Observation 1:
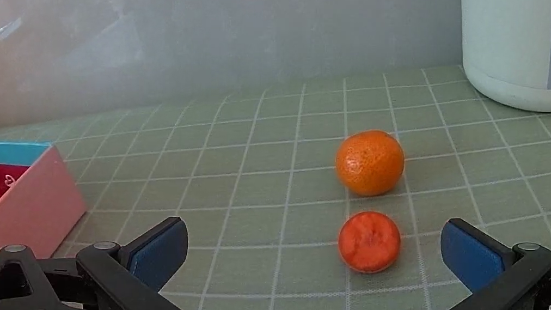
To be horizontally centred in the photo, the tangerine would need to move left.
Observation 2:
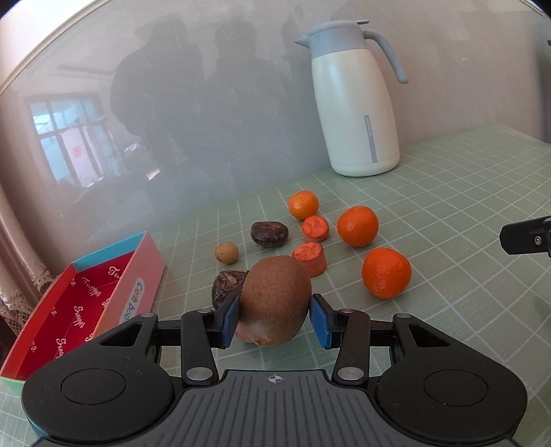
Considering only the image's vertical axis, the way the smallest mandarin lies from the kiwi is up.
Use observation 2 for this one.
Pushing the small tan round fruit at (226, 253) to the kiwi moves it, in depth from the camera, closer
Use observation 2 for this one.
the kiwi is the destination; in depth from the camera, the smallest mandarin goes closer
